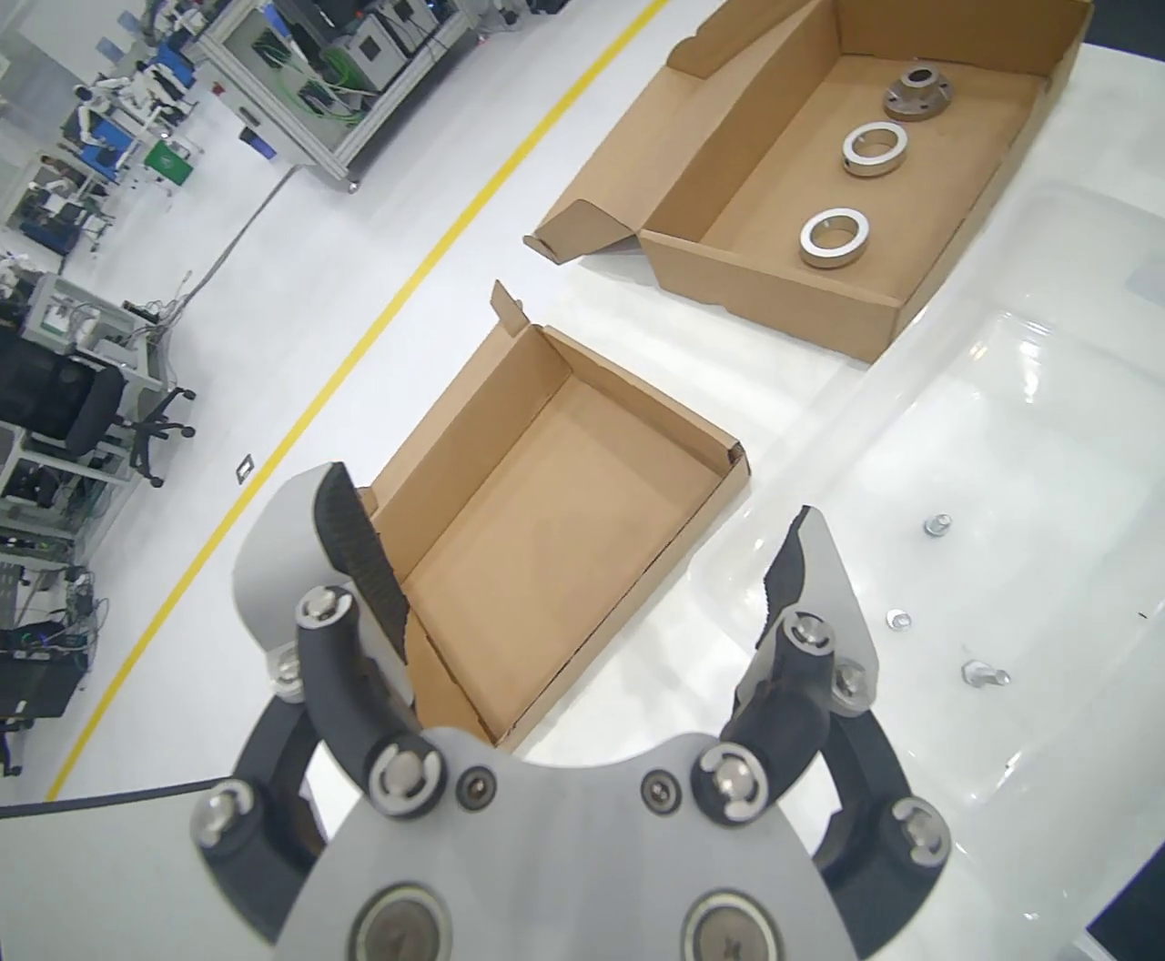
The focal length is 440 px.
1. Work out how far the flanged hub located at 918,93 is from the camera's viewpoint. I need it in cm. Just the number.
33.4
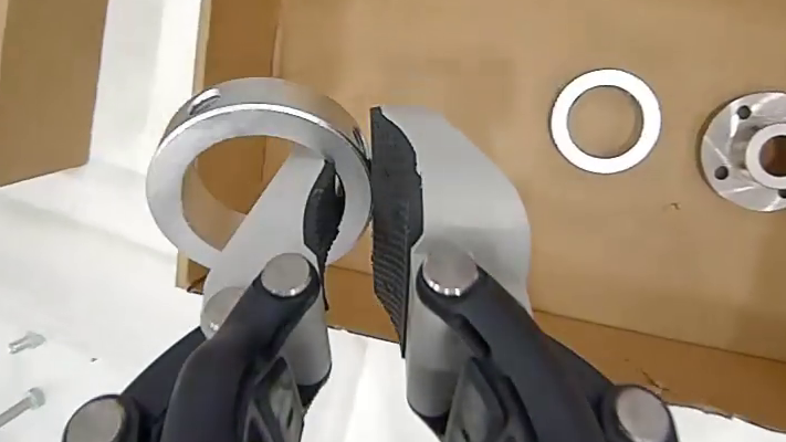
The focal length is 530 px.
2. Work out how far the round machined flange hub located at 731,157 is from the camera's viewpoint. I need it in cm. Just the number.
24.6
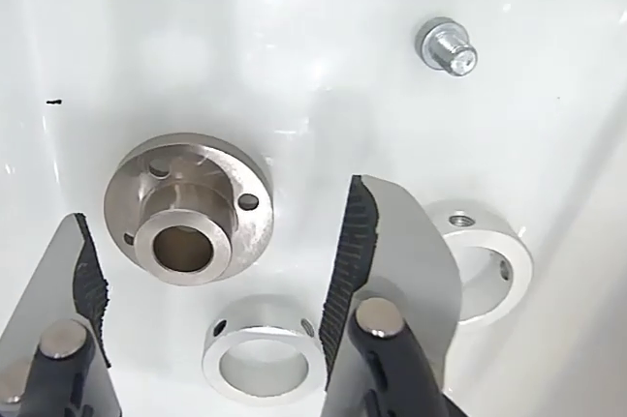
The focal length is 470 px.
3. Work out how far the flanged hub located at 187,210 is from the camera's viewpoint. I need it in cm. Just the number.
13.6
